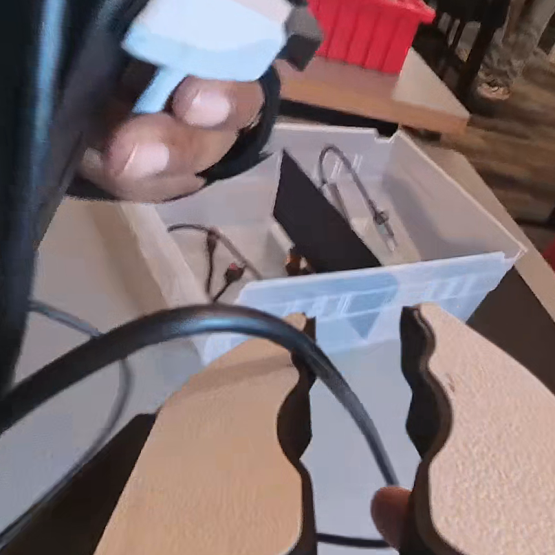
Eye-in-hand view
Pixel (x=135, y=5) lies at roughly 12 centimetres from the camera.
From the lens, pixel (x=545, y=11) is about 353 centimetres away.
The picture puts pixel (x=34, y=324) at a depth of 43 centimetres.
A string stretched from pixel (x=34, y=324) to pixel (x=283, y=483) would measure 39 centimetres.
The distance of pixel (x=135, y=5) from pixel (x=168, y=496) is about 9 centimetres.
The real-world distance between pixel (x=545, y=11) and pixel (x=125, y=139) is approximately 413 centimetres.
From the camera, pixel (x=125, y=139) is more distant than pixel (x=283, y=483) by 7 centimetres.
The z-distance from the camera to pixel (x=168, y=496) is 8 centimetres.
